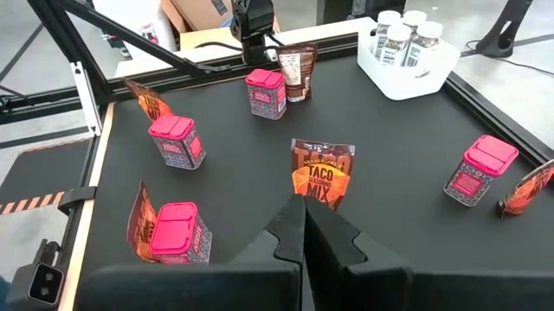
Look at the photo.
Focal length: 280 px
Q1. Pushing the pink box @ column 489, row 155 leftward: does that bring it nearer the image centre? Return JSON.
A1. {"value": "yes"}

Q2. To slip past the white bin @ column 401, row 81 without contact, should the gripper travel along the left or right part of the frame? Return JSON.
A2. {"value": "left"}

